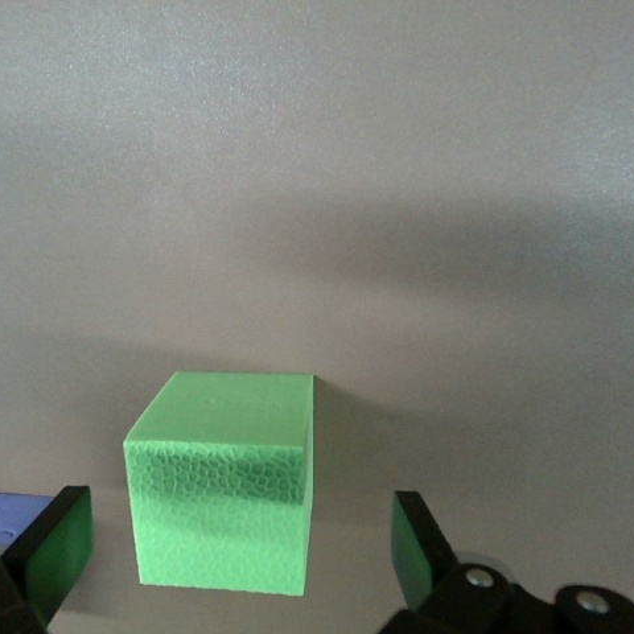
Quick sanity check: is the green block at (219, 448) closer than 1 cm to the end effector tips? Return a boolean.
false
